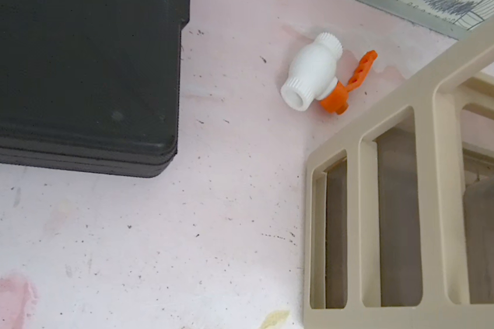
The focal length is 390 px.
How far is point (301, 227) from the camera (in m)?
0.36
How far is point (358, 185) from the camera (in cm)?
28.0
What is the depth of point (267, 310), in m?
0.33
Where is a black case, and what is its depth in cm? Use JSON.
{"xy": [10, 56], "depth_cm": 22.3}
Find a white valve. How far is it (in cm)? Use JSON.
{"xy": [309, 83], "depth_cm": 36.3}
